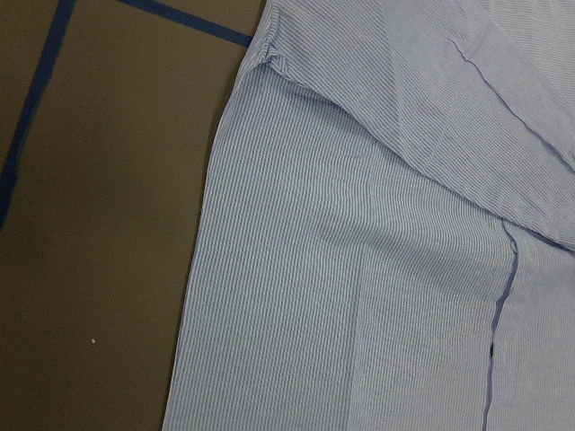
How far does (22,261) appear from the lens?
0.847 ft

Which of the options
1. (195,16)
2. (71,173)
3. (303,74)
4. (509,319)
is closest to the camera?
(71,173)

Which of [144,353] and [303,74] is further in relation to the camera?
[303,74]

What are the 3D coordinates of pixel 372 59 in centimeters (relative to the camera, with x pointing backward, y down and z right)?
(-35.2, -13.4, 7.1)

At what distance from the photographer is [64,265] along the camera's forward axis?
0.265 meters

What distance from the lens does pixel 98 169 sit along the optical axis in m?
0.278

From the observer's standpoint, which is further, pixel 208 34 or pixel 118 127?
pixel 208 34

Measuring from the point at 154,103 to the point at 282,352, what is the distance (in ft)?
0.654

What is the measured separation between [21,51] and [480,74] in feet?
1.225

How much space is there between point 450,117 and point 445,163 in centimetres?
4.3

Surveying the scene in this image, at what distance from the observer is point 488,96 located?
1.279 ft

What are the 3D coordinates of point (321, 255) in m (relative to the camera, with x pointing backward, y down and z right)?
(-0.321, 0.029, 0.025)

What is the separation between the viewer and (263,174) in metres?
0.313

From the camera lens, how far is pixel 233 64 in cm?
31.5

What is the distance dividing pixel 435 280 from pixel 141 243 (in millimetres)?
234

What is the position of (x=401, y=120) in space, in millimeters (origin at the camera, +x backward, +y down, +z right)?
(-355, -83, 96)

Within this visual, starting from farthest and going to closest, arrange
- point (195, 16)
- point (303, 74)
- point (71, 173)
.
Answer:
1. point (303, 74)
2. point (195, 16)
3. point (71, 173)

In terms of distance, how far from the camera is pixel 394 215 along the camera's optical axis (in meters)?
0.341

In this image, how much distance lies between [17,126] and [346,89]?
238mm

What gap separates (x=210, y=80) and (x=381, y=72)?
0.478ft

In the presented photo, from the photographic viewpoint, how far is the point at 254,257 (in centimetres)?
30.4

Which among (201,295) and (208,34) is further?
(208,34)

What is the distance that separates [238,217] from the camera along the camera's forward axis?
0.303 meters
